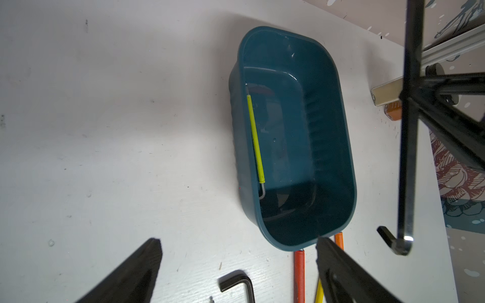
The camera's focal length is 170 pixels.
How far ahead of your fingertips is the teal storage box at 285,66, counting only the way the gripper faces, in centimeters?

24.2 cm from the fingertips.

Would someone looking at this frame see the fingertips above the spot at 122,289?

Yes.

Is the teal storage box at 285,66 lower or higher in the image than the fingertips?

In the image, the teal storage box at 285,66 appears higher than the fingertips.

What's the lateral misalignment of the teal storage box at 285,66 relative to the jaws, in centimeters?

It's 7.5 cm right.

